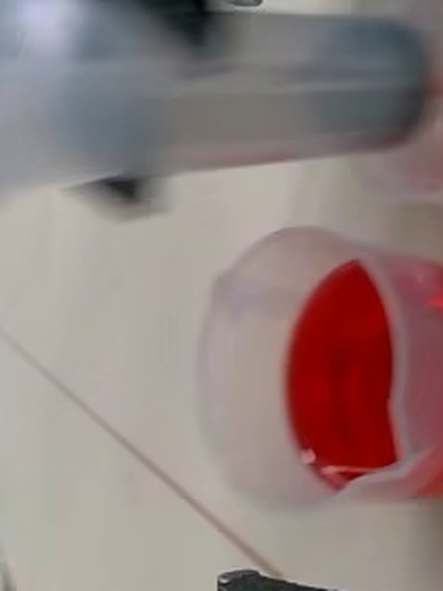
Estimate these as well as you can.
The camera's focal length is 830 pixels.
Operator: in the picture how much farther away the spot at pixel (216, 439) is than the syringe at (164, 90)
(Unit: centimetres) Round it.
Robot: 13 cm
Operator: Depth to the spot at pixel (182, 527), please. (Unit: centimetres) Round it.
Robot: 45 cm
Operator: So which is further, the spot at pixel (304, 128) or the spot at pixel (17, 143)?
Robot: the spot at pixel (304, 128)
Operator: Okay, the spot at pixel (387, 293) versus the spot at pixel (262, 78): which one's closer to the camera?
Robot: the spot at pixel (262, 78)
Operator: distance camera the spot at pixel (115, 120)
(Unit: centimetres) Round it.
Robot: 16 cm
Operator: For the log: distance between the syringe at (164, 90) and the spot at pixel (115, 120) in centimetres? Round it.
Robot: 1 cm
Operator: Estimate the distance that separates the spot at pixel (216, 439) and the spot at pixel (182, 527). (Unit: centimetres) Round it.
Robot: 18 cm
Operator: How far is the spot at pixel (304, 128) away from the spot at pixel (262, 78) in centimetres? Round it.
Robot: 2 cm
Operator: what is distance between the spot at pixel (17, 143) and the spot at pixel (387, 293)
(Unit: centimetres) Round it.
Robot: 12 cm
